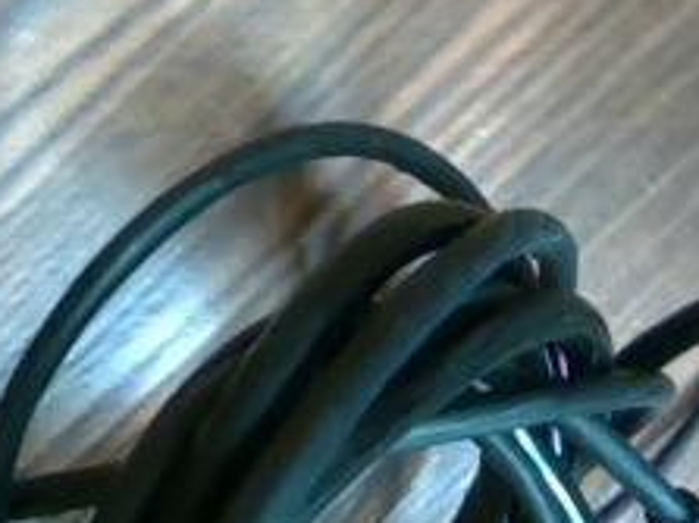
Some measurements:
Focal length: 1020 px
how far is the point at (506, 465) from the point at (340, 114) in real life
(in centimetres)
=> Roughly 5.4 cm
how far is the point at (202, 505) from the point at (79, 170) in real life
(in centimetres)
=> Roughly 6.1 cm
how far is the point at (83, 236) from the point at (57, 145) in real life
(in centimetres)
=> Roughly 1.3 cm
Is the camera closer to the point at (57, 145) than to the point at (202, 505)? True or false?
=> False
